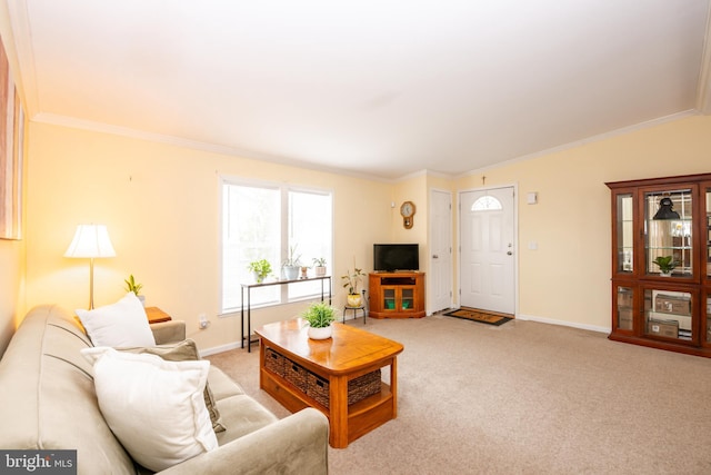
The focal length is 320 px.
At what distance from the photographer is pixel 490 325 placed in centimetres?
458

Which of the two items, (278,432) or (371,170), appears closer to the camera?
(278,432)

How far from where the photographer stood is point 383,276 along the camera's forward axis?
506cm

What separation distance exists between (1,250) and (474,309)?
5581 mm

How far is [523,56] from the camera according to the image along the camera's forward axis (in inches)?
91.1

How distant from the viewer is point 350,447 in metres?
1.98

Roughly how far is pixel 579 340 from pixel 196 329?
4449 millimetres

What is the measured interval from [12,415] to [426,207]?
4.94 meters

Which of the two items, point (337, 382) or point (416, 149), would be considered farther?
point (416, 149)

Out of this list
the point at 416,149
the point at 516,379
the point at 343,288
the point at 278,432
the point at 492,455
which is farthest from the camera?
the point at 343,288

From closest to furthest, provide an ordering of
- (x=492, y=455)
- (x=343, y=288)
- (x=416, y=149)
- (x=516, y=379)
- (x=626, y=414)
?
(x=492, y=455), (x=626, y=414), (x=516, y=379), (x=416, y=149), (x=343, y=288)

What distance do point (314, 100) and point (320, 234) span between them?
226 centimetres

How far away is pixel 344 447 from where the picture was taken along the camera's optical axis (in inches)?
77.5

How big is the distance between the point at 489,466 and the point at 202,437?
1605 mm

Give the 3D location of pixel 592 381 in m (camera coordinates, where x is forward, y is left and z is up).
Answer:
(2.81, -2.09, -1.26)

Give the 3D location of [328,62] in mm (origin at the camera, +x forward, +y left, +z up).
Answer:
(2240, 191, 1221)

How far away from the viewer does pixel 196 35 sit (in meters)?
1.89

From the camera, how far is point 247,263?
3.91 m

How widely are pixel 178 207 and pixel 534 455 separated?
364cm

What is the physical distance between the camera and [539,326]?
4.51 meters

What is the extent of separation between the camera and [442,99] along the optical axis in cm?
288

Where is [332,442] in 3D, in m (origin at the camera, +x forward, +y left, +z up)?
(1.99, 0.14, -1.27)

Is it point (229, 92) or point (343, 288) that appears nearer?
point (229, 92)
